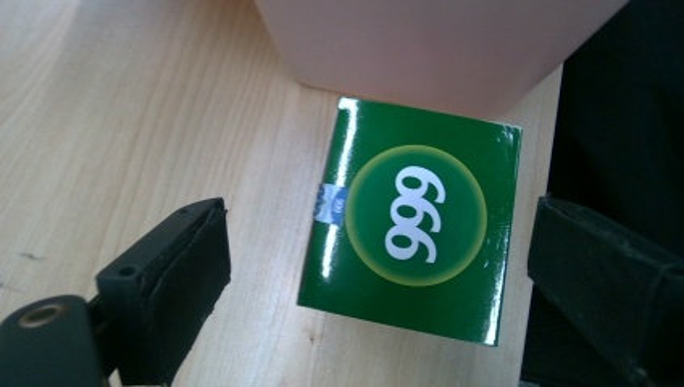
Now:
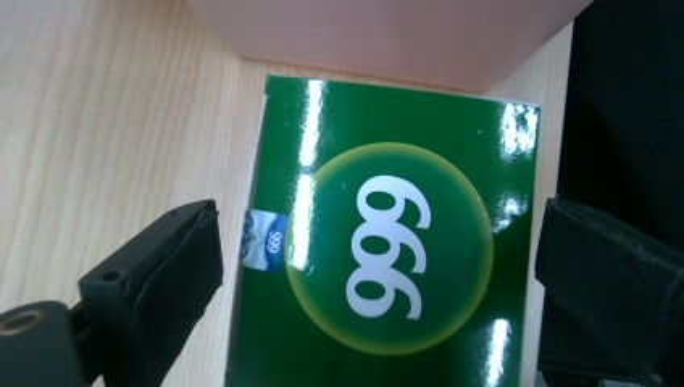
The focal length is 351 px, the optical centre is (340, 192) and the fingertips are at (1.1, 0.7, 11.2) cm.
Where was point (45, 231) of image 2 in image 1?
[139, 207]
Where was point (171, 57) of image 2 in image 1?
[247, 81]
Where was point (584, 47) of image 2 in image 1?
[571, 97]
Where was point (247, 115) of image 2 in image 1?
[303, 128]
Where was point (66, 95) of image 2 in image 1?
[165, 105]
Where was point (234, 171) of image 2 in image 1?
[289, 170]
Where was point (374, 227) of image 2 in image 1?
[407, 200]
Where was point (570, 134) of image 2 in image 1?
[559, 161]
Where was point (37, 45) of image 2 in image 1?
[147, 67]
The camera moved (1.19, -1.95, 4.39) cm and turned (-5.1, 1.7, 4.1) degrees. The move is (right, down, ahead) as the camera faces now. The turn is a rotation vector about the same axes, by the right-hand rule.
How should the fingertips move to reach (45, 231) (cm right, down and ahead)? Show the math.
In image 1: (139, 207)
Lens distortion: small
With the camera's turn undone = (139, 207) rotated by (5.1, -1.7, -4.1) degrees = (126, 191)
Shift in x = 126 - 45 = 81 px
Pixels from centre = 126 - 340 = -214 px
Depth = (focal length * move right - pixels from centre * move ahead) / shift = (351 * 1.19 - (-214) * 4.39) / 81 = (417.69 - (-939.46)) / 81 = 1357.15 / 81 = 16.8 cm
Right of the camera ≈ -14.3 cm
Down from the camera ≈ 1.9 cm
From the fingertips = (right, down, depth) - fingertips = (-14.3, 1.9, 16.8) - (1.1, 0.7, 11.2) = (-15.4, 1.2, 5.6) cm
Between the fingers? no
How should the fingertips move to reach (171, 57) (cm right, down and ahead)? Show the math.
In image 1: (247, 81)
Lens distortion: small
With the camera's turn undone = (247, 81) rotated by (5.1, -1.7, -4.1) degrees = (223, 52)
Shift in x = 223 - 171 = 52 px
Pixels from centre = 223 - 340 = -117 px
Depth = (focal length * move right - pixels from centre * move ahead) / shift = (351 * 1.19 - (-117) * 4.39) / 52 = (417.69 - (-513.63)) / 52 = 931.32 / 52 = 17.9 cm
Right of the camera = (x - centre x) * depth / focal length = (171 - 340) * 17.9 / 351 = -8.6 cm
Down from the camera = (y - centre y) * depth / focal length = (57 - 192) * 17.9 / 351 = -6.9 cm
From the fingertips = (right, down, depth) - fingertips = (-8.6, -6.9, 17.9) - (1.1, 0.7, 11.2) = (-9.7, -7.6, 6.7) cm
Between the fingers? no
